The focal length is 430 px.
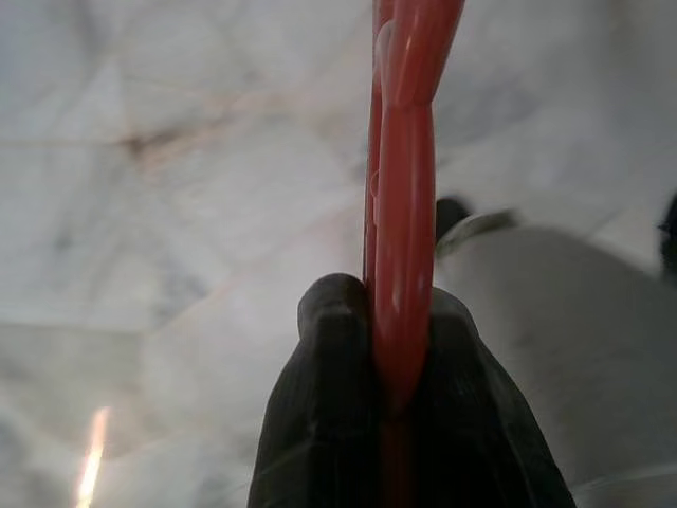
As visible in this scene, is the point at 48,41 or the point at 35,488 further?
the point at 35,488

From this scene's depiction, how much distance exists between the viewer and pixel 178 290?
2.410ft

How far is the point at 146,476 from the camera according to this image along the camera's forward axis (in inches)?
33.47

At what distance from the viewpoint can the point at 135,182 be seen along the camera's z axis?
711 mm

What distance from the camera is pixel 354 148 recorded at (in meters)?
0.622

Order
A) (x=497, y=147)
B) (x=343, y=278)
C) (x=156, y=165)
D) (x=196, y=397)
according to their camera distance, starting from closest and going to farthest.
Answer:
(x=343, y=278)
(x=497, y=147)
(x=156, y=165)
(x=196, y=397)

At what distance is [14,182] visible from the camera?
2.633 ft

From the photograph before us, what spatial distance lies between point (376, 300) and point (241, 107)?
2.083 feet

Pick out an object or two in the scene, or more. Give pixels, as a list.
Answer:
- red plastic hanger (404,189)

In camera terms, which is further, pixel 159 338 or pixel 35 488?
pixel 35 488

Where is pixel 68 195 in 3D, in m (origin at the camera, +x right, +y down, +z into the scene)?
(-0.506, -0.114, 0.774)

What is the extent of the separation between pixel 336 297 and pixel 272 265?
2.011 feet

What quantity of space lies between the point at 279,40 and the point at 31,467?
38.55 inches

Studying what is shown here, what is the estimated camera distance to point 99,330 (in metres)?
0.803

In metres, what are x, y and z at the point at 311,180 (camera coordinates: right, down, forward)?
(-0.049, -0.115, 0.640)

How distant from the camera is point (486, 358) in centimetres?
6.5

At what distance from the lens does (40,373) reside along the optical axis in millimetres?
843

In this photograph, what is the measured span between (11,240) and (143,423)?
0.438 m
